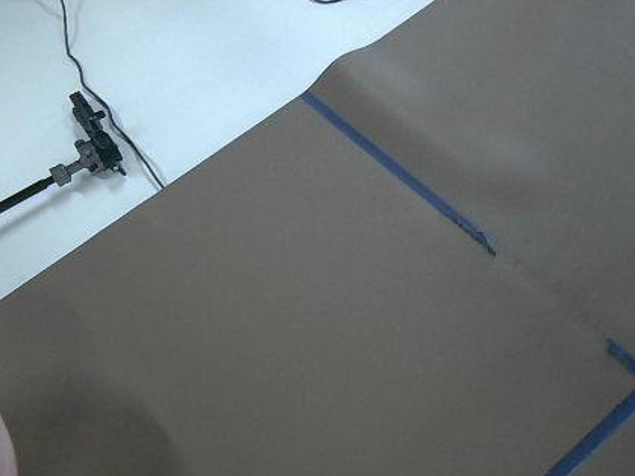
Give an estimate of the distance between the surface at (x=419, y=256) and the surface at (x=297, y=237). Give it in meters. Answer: around 0.101 m
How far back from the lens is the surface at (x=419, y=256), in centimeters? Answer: around 55.5 cm
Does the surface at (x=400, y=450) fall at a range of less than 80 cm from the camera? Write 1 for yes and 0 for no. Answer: 1
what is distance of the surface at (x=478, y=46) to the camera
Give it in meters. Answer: around 0.671 m
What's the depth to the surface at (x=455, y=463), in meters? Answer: around 0.463 m
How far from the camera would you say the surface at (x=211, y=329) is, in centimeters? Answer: around 54.7 cm
